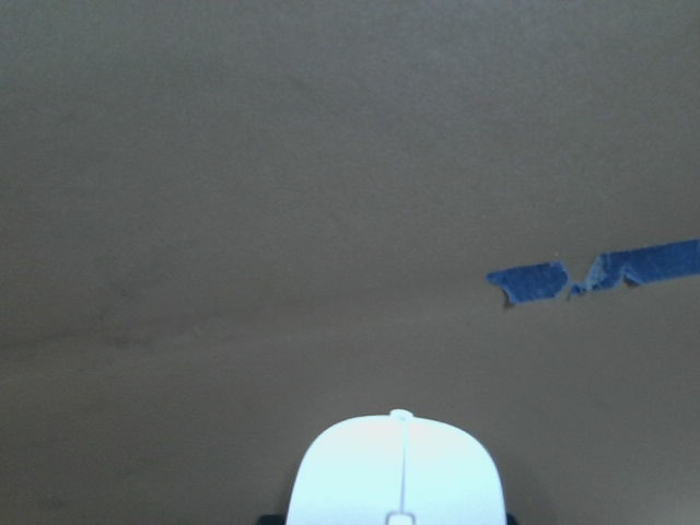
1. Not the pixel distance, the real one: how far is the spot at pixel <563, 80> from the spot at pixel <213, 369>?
~0.125 m
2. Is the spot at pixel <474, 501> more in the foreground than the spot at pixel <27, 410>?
yes
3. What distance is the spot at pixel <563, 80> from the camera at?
~0.136 m
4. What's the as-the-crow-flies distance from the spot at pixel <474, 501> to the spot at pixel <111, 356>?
~0.106 m
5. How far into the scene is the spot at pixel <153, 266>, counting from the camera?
~0.142 m
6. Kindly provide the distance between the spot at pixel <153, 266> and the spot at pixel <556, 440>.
~0.125 m
